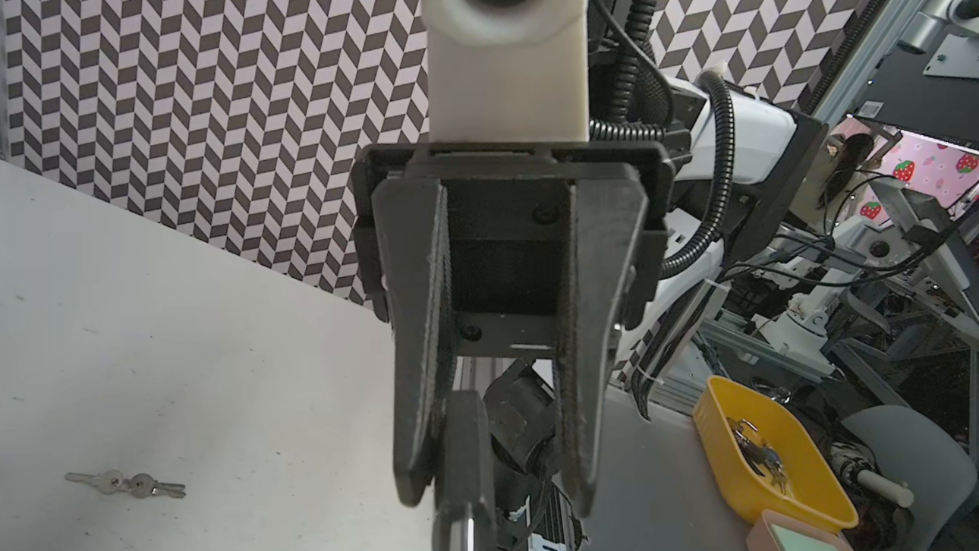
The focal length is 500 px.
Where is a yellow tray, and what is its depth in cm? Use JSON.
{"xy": [732, 395], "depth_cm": 81.1}
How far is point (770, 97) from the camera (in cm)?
63.6
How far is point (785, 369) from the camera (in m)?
1.202
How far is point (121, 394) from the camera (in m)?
0.462
